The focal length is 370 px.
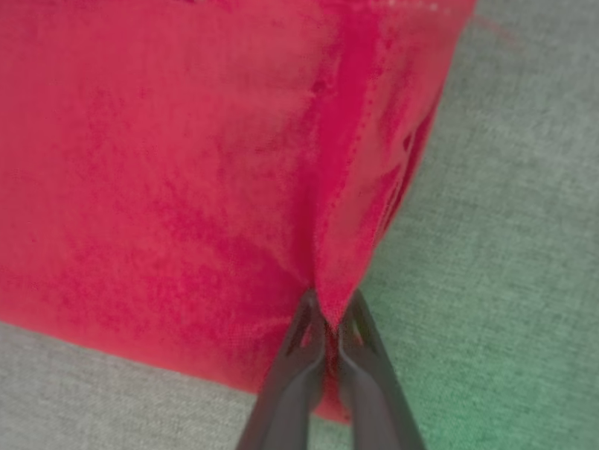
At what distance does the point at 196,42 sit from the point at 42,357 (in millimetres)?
101

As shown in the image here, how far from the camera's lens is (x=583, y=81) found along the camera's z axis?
8.6cm

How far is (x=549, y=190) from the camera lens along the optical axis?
0.293 feet

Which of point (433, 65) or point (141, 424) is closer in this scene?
point (433, 65)

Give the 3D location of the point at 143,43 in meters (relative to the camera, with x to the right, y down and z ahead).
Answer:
(-0.038, -0.044, 0.090)

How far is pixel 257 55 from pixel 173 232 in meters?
0.047

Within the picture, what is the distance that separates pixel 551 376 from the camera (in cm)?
9.1

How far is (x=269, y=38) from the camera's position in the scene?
8.5 cm

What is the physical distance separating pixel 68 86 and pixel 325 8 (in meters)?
0.066

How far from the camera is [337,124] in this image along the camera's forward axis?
0.083 m

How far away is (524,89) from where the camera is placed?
3.51 inches

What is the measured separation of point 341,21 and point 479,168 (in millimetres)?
49

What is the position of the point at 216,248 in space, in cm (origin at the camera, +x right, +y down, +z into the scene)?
(-2.0, 0.6, 9.2)

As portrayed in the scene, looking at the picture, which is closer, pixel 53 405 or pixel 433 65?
pixel 433 65

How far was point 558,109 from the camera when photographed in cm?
8.8

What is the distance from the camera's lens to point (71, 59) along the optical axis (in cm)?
9.4

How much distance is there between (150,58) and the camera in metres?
0.091

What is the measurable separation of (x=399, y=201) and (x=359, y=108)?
0.024 meters

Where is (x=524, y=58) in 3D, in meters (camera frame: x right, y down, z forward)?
(0.057, -0.042, 0.089)
